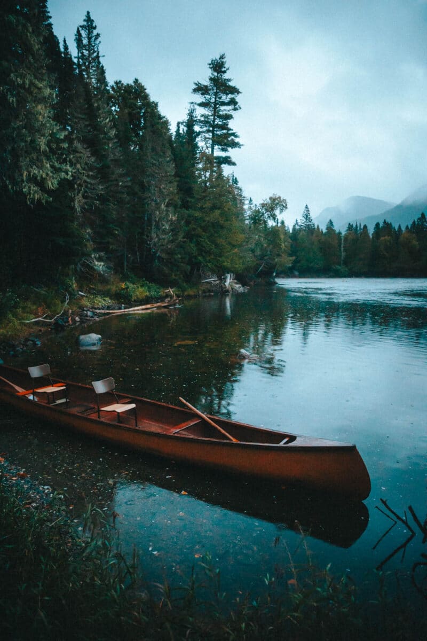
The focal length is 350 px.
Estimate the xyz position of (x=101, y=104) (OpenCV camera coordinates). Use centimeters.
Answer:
(-1035, -1989, 3269)

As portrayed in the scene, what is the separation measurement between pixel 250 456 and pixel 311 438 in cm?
118

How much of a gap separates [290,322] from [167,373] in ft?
48.8

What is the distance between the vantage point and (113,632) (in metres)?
3.25

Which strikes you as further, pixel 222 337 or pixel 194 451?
pixel 222 337

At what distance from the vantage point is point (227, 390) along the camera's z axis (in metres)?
12.2

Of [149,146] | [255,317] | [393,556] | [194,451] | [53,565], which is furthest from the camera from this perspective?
[149,146]

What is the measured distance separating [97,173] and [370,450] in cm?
3044

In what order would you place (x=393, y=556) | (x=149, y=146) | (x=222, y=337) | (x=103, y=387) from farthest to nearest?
(x=149, y=146), (x=222, y=337), (x=103, y=387), (x=393, y=556)

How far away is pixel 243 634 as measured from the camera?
333 centimetres

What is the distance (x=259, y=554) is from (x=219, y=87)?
5442 cm

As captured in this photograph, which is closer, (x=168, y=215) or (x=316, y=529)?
(x=316, y=529)

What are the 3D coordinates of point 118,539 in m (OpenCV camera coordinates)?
(-1.34, 3.08, 5.00)

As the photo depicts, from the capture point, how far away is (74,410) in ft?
31.4

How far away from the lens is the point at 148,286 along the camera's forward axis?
37188 millimetres

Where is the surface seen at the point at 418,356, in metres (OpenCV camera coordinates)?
(9.57, 1.66, 16.59)

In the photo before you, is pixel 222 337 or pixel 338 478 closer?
pixel 338 478

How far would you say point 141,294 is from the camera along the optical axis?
35281 millimetres

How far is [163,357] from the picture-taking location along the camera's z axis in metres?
16.5

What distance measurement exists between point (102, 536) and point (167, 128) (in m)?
45.8

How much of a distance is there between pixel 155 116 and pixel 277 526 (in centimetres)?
4461

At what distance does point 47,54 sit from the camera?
30828mm

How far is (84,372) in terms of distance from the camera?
14.2 meters
